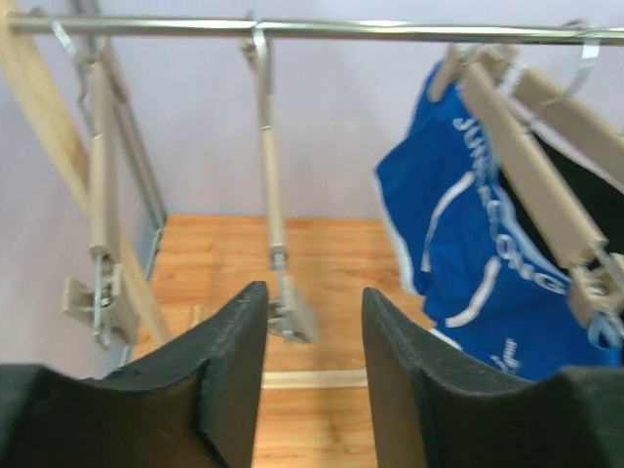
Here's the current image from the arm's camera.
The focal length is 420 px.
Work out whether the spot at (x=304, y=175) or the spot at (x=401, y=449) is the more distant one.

The spot at (x=304, y=175).

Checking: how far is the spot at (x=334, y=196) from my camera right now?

831 mm.

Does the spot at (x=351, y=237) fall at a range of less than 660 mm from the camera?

Nope.

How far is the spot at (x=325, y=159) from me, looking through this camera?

758 mm.

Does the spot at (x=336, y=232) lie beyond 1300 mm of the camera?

Nope.

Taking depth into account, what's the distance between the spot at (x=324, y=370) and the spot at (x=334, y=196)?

336 mm.

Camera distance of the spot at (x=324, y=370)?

667 mm.

